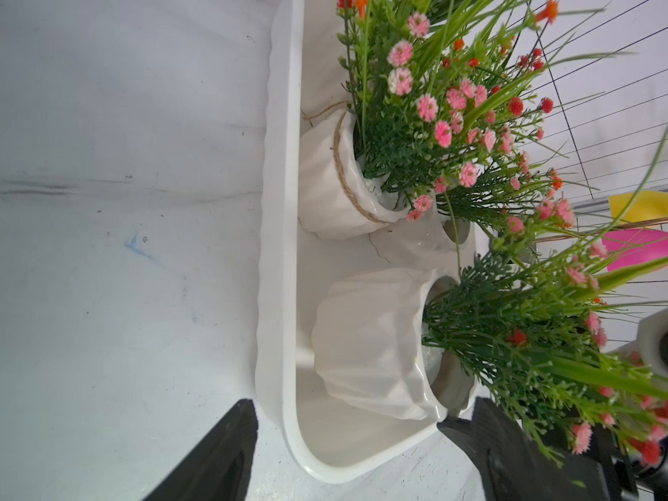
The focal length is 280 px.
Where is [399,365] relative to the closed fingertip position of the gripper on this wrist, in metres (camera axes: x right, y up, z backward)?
(0.024, -0.003, -0.043)

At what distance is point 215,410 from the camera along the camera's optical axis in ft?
0.620

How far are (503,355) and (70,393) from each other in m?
0.210

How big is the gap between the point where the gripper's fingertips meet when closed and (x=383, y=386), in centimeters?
5.6

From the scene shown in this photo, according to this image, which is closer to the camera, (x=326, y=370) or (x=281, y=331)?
(x=281, y=331)

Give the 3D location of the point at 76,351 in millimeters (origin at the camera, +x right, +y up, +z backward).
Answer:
(-127, -47, -152)

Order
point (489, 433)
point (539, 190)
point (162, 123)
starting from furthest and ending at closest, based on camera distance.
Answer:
point (539, 190) > point (162, 123) > point (489, 433)

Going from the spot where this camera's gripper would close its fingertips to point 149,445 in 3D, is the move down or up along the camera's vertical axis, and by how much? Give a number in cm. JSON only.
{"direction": "down", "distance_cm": 5.1}

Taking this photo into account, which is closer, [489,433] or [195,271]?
[489,433]

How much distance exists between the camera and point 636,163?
57.1 cm

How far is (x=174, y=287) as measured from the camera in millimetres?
181

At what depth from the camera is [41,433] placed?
5.59 inches

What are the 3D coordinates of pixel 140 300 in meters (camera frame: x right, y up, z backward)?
(-0.108, -0.027, -0.170)

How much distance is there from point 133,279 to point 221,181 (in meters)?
0.080

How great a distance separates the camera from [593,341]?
12.1cm

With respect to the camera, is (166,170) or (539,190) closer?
(166,170)

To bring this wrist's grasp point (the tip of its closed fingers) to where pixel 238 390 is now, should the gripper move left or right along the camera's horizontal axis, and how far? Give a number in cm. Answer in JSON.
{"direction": "left", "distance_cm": 7.4}

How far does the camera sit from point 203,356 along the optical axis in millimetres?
188

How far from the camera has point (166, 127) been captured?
7.41 inches

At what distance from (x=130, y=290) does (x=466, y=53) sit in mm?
222

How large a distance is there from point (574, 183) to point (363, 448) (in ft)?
2.600

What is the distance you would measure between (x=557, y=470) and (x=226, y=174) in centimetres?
22.0

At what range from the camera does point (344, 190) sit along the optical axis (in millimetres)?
182

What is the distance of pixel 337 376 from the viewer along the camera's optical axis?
16.9cm

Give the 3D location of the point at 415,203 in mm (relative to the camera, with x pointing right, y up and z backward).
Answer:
(53, 28, -176)

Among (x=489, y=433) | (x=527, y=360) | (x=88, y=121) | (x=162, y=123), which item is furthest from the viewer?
(x=162, y=123)
